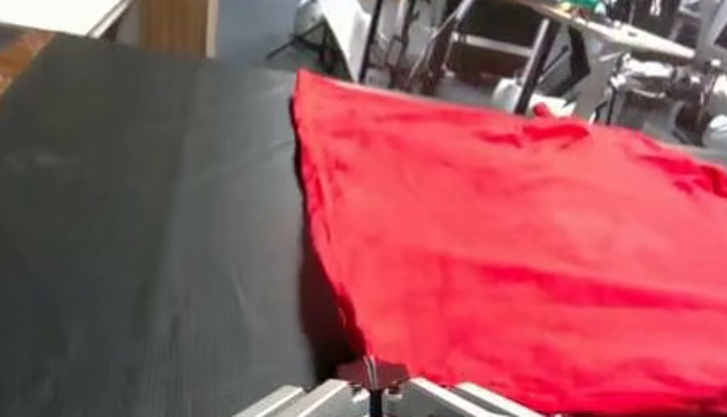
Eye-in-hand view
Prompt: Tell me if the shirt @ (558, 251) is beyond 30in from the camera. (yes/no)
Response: no

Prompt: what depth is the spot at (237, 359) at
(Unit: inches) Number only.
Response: 9.1

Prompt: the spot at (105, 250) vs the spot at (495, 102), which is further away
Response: spot at (495, 102)

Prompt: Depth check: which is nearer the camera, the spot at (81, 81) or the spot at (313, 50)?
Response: spot at (81, 81)

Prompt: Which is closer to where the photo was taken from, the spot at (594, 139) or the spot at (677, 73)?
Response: spot at (594, 139)

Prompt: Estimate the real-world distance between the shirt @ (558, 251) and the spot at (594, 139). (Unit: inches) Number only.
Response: 11.7

